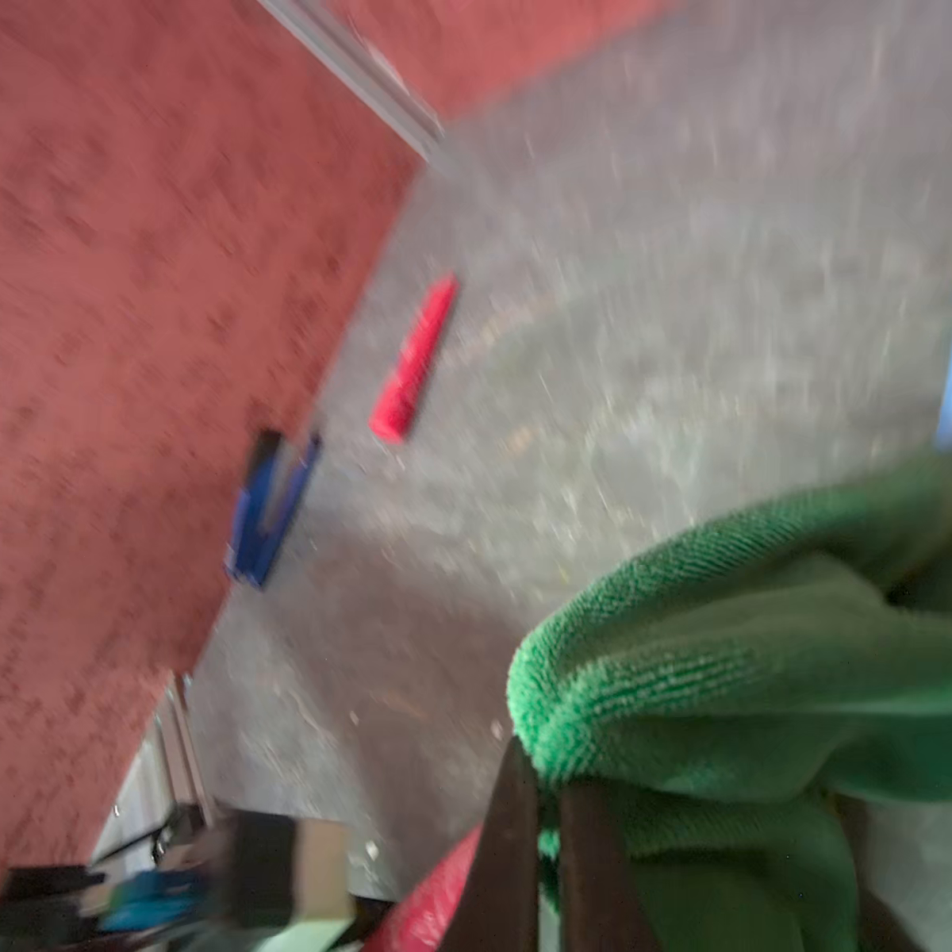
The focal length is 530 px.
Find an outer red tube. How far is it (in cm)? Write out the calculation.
Pixel: (404, 385)
Opposite edges: (381, 440), (455, 277)
Size in the image = √((455 - 381)² + (440 - 277)²) = 179 px
Physical size ≈ 15.6 cm
Distance = focal length · physical size / size in the image = 530 · 15.6 / 179 = 46.2 cm
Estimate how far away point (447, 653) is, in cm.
33.0
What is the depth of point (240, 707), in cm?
49.7
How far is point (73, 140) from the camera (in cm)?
51.6
